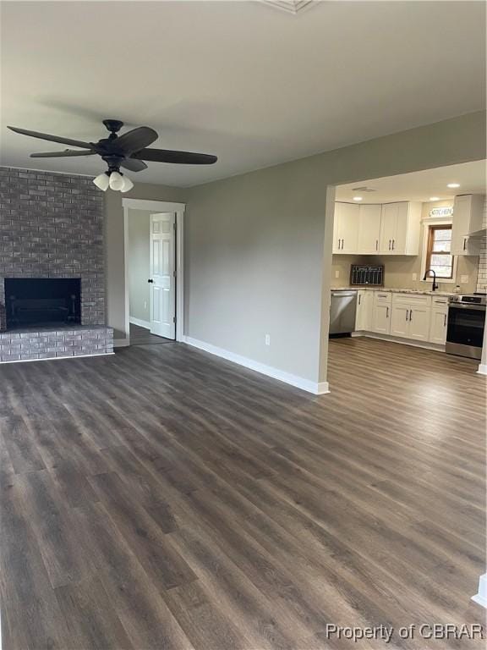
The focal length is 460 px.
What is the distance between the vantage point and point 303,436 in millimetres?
3770

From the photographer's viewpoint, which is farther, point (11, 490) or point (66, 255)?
point (66, 255)

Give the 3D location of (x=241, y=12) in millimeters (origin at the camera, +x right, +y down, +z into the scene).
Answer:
(-10, -1407, 2076)

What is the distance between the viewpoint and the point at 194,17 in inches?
83.7

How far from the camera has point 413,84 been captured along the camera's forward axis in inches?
113

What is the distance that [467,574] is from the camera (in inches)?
84.0

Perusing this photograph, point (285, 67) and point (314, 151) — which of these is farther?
point (314, 151)

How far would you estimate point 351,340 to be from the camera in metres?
8.31

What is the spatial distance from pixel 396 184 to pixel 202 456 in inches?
194

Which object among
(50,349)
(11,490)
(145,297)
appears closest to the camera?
(11,490)

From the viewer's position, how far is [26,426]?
149 inches

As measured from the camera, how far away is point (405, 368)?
624 centimetres

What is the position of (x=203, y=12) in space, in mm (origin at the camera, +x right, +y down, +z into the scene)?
(-182, -1412, 2084)

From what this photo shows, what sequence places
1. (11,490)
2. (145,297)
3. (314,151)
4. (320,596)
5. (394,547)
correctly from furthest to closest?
(145,297)
(314,151)
(11,490)
(394,547)
(320,596)

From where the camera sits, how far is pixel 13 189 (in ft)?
20.1

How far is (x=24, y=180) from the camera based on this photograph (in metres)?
6.18

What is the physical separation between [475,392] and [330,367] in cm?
177

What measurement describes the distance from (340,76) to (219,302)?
4.25m

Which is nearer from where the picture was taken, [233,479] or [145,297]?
[233,479]

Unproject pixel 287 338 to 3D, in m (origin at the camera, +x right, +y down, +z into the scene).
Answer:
(0.52, 0.16, 5.38)

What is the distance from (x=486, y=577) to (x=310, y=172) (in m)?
4.04

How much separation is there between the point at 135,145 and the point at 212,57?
1001 mm

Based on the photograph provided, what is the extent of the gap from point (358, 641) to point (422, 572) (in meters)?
0.56
